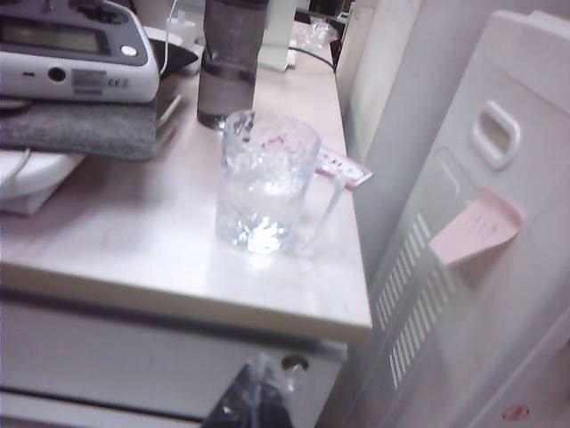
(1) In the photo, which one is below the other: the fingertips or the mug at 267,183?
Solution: The fingertips
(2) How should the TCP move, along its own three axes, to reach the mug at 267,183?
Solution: Left 0.5 inches, down 2.0 inches, forward 8.7 inches
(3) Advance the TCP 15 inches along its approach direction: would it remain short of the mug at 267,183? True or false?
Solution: False
